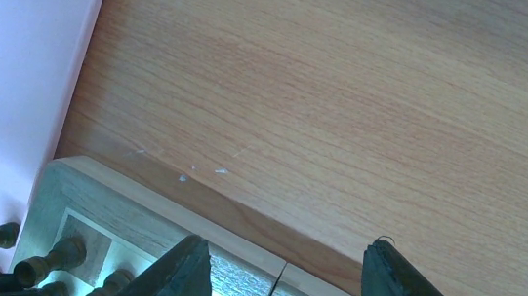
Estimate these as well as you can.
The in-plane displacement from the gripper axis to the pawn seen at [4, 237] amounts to 17.6 cm to the left and 9.2 cm down.
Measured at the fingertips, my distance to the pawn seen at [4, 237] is 22.5 cm.
